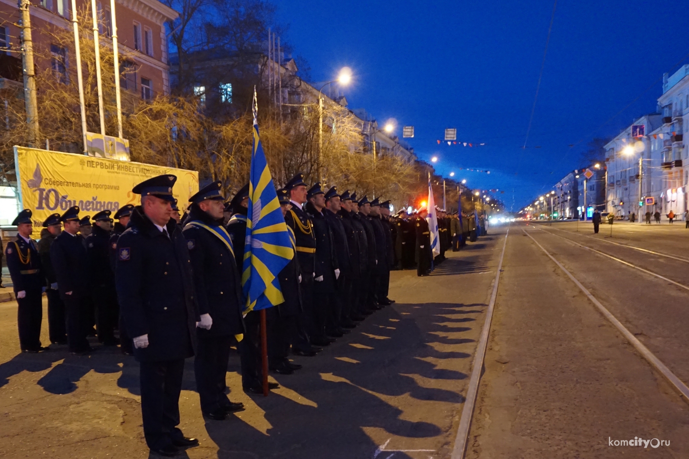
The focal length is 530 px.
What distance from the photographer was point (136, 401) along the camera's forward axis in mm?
5465

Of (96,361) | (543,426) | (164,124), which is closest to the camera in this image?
(543,426)

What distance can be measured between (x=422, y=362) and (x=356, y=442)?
92.8 inches

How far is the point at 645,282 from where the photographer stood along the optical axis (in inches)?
475

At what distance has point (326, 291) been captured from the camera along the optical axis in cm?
754

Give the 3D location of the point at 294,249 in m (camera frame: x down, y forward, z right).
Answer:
(0.23, 6.20, -0.58)

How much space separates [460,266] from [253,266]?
13.9m

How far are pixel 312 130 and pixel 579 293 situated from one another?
17.1 meters

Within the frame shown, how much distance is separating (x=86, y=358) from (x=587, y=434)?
643 centimetres

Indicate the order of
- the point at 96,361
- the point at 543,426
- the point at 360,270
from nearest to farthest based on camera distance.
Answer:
the point at 543,426 → the point at 96,361 → the point at 360,270

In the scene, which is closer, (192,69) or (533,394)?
(533,394)

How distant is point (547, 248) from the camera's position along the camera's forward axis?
25812 mm

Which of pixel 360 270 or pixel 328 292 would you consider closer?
pixel 328 292

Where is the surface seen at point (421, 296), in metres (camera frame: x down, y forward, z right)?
(1.50, 11.97, 1.73)

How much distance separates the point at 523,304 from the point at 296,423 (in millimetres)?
6655

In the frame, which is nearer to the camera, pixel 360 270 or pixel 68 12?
pixel 360 270

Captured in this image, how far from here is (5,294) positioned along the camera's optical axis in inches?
549

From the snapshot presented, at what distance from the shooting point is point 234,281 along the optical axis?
492 cm

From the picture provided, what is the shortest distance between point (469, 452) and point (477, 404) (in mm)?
1010

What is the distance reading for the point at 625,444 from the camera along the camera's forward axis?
3.96 meters

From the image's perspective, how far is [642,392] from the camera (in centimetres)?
503

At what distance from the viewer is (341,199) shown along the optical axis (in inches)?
369

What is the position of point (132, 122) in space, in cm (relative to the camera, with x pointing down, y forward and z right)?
(-376, 1877, -743)
